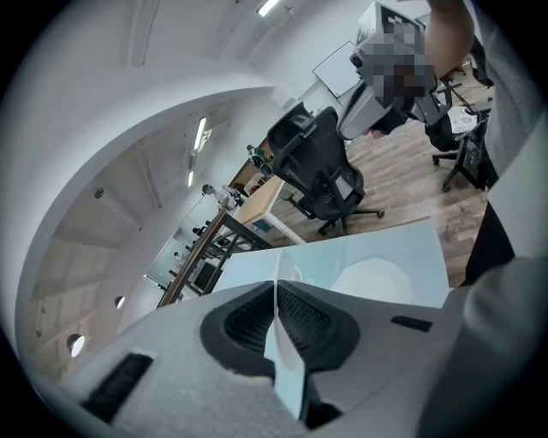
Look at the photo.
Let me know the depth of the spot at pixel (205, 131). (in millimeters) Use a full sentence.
From the lens, the spot at pixel (205, 131) is about 3034mm away.
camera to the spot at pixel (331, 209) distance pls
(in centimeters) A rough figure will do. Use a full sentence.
The distance from the camera to the spot at pixel (331, 209) is 90cm.
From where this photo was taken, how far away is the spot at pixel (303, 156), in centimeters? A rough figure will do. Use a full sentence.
The camera sees the spot at pixel (303, 156) at a depth of 66cm.
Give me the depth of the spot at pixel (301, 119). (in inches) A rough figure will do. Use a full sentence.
The spot at pixel (301, 119) appears at a camera distance of 20in.
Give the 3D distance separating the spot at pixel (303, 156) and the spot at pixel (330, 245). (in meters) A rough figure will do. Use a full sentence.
The spot at pixel (303, 156) and the spot at pixel (330, 245) sit about 0.52m from each other.
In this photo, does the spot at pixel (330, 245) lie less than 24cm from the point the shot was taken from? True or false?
False.
